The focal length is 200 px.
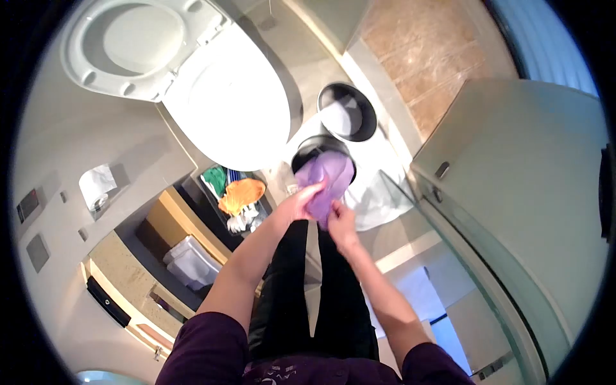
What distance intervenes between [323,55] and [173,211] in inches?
39.82

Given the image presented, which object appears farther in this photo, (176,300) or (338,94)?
(338,94)

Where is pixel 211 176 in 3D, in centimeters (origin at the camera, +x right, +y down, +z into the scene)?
(-52.2, -8.4, 90.1)

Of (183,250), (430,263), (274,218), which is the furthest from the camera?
(430,263)

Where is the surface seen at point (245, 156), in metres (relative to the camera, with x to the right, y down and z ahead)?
(-0.213, -0.113, 0.578)

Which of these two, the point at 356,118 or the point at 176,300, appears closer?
the point at 176,300

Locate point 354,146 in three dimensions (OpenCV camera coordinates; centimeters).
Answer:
(19.4, -22.4, 92.1)

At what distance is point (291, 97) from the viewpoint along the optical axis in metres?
0.848

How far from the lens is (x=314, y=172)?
593 millimetres

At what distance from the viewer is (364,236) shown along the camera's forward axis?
1197 mm

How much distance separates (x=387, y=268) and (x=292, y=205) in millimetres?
1171

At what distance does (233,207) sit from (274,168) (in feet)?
0.943

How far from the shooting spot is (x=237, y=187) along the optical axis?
86.8 cm

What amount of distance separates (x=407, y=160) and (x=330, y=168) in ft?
1.975

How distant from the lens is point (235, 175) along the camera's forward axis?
92.4 centimetres

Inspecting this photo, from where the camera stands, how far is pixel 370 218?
109.6 centimetres

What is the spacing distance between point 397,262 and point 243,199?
1.147m

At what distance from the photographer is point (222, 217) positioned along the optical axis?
1028 mm

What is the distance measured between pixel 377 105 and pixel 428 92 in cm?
32.9

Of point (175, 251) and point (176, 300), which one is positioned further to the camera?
point (175, 251)

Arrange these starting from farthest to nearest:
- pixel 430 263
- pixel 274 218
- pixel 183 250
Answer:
pixel 430 263 > pixel 183 250 > pixel 274 218

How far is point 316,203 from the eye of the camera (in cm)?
48.7

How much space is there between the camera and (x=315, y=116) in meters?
0.894
